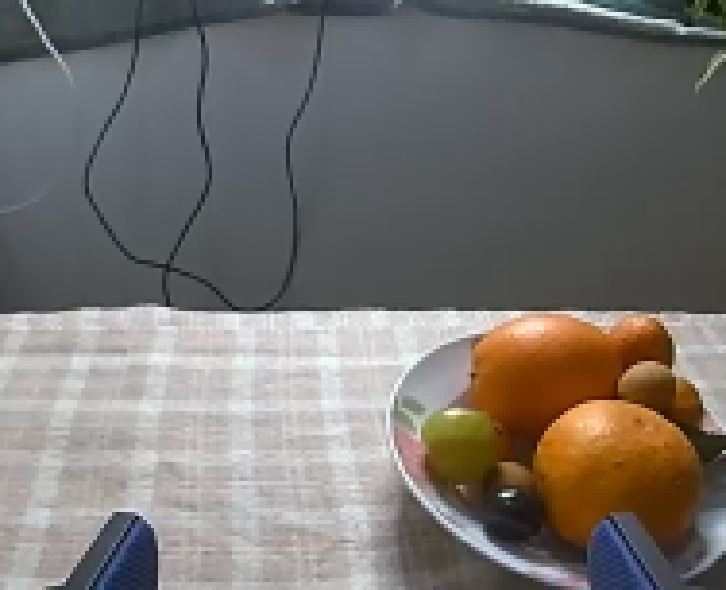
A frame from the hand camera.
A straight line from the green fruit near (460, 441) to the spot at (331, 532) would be 7.0 centimeters long.
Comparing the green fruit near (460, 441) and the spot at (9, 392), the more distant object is the spot at (9, 392).
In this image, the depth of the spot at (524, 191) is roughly 72.2 centimeters.
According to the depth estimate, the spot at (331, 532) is 27.9 centimeters from the camera.
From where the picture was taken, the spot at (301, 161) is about 66.3 centimeters away.
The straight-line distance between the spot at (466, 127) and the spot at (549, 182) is 12.0 centimeters.
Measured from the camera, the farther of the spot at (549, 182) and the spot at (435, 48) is the spot at (549, 182).
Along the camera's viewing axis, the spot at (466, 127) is 67.6 centimeters out.
